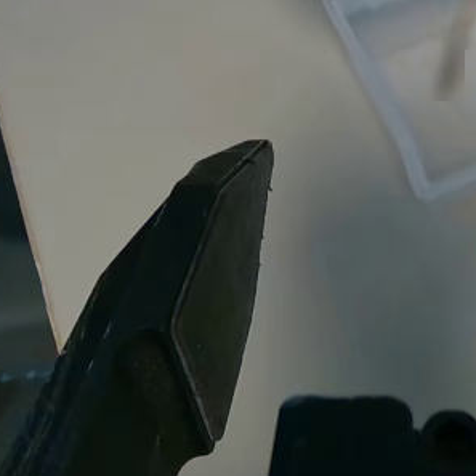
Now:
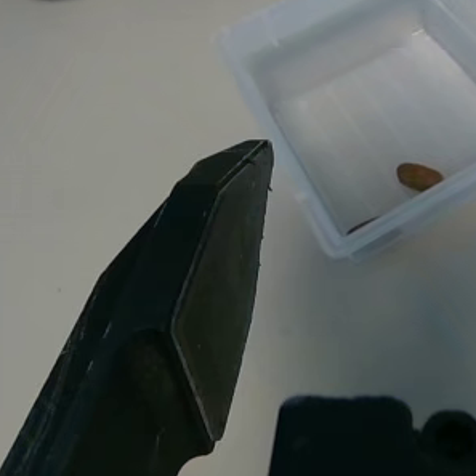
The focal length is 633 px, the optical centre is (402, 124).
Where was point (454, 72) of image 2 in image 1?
out of view
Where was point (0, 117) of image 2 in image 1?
[114, 45]
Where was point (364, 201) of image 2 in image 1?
[442, 155]
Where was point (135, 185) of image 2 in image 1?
[239, 118]
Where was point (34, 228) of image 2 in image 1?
[149, 145]
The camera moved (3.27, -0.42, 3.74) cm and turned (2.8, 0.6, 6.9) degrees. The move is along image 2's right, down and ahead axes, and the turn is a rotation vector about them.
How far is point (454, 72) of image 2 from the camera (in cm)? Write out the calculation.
In image 1: out of view, so can't triangulate
Estimated depth ≈ 28.8 cm
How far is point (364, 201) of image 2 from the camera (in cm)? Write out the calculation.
In image 1: (442, 155)
Lens distortion: small
Corrected for the turn = (442, 155) rotated by (-2.8, -0.6, -6.9) degrees = (441, 181)
Disparity in x = 441 − 364 = 77 px
Pixels from centre = 441 − 402 = 39 px
Depth = (focal length × move right − pixels from centre × move ahead) / disparity = (633 × 3.27 − 39 × 3.74) / 77 = (2069.91 − 145.86) / 77 = 1924.05 / 77 = 25.0 cm
